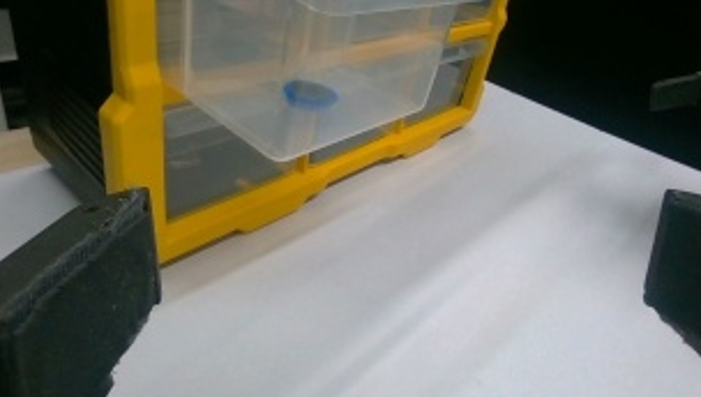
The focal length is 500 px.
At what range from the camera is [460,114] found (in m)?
0.53

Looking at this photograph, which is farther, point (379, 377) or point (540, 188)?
point (540, 188)

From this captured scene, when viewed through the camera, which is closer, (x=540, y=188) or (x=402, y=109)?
(x=402, y=109)

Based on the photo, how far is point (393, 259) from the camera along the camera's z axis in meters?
0.36

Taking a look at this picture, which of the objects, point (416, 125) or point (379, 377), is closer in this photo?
point (379, 377)

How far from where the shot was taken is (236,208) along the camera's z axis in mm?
336

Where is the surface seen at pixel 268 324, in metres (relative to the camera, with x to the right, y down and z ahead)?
(-0.047, 0.072, 0.293)

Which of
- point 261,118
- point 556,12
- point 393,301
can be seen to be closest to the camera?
point 261,118

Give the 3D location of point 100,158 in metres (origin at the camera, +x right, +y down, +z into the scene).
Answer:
(-0.142, -0.023, 0.285)

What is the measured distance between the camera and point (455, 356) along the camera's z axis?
11.72 inches

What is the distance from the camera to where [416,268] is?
0.35 meters

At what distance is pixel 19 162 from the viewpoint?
0.39m

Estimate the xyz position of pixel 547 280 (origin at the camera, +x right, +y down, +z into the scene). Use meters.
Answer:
(0.145, 0.060, 0.368)

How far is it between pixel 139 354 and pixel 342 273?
5.19 inches

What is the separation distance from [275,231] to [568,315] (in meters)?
0.21

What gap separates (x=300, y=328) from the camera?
0.969ft

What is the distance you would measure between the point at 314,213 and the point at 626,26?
102.9 cm

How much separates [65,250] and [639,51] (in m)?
1.27

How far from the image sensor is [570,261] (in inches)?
15.44

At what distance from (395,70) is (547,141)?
38.2 centimetres

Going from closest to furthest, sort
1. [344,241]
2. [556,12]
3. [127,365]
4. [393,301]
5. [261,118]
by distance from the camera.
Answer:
[261,118] → [127,365] → [393,301] → [344,241] → [556,12]

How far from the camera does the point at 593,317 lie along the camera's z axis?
13.57 inches
